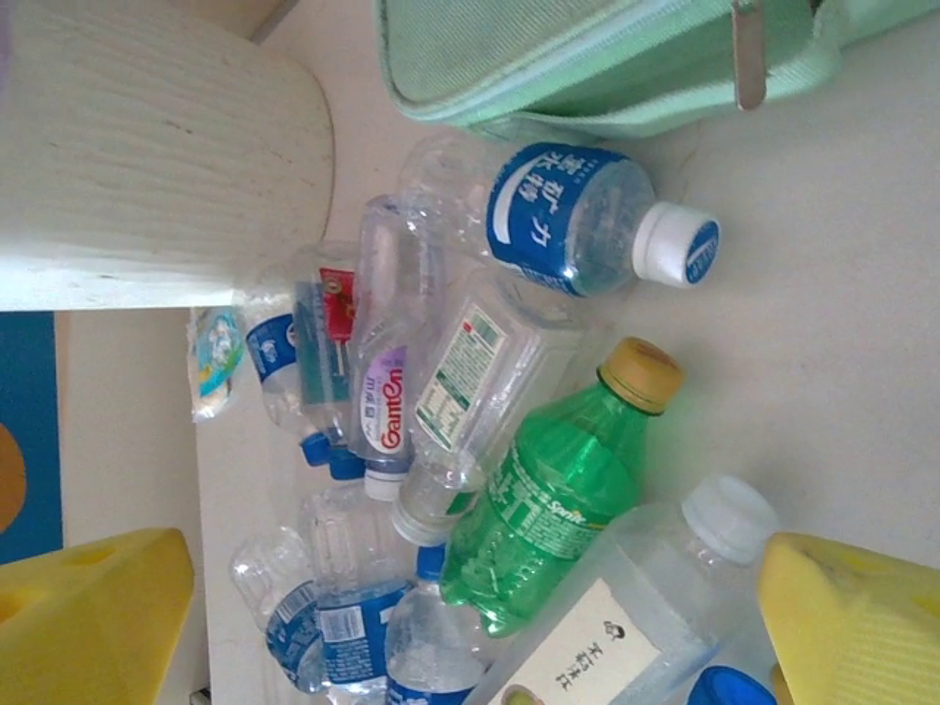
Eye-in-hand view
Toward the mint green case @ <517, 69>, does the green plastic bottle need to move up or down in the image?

Up.

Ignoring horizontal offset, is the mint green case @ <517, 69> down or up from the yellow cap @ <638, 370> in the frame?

Up.

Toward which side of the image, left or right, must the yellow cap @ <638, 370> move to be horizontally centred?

Left.

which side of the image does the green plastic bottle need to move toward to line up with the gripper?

Left.

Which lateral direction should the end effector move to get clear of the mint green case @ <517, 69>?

Left.

